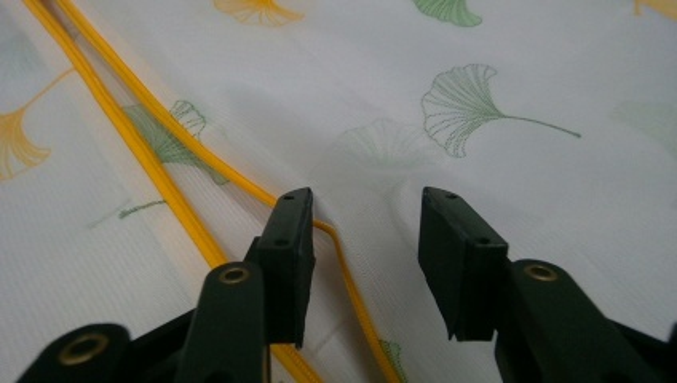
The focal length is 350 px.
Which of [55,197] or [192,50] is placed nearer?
[55,197]

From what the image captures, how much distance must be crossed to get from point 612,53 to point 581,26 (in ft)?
0.073

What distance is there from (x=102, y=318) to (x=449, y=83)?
0.161 m

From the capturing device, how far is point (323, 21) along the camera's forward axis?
18.1cm

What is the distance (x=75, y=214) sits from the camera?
4.34 inches

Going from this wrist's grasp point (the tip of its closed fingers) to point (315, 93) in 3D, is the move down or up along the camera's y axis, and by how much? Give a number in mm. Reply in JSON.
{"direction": "up", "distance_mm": 51}

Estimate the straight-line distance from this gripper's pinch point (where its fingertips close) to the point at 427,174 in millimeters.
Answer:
40

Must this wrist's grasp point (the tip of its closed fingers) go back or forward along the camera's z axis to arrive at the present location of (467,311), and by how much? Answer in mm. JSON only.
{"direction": "back", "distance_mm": 40}

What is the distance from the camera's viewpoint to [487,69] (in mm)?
170

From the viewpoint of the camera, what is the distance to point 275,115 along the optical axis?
0.486 feet

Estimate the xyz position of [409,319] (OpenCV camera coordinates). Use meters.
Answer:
(0.020, 0.036, 0.096)

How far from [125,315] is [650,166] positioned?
0.674 ft

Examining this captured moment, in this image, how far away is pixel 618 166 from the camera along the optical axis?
0.148 meters

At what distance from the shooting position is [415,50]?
17.4 centimetres

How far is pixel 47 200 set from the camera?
0.113 m

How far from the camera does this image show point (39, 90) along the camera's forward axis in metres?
0.143

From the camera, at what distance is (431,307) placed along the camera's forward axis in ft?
0.319

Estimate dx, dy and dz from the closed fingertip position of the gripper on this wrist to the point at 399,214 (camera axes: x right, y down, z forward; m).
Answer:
(0.012, 0.001, 0.003)

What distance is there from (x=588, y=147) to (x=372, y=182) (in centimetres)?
9.9

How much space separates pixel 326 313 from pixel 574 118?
14.5 cm

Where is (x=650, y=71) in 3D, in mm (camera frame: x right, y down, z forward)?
(159, -61, 176)

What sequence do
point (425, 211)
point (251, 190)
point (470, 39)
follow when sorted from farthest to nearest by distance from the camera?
point (470, 39) → point (251, 190) → point (425, 211)

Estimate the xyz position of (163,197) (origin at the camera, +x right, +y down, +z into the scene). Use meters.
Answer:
(-0.056, 0.002, 0.111)

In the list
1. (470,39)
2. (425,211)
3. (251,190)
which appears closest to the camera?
(425,211)

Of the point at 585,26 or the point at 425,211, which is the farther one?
the point at 585,26

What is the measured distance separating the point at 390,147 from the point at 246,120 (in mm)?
62

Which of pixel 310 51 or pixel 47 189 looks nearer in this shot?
pixel 47 189
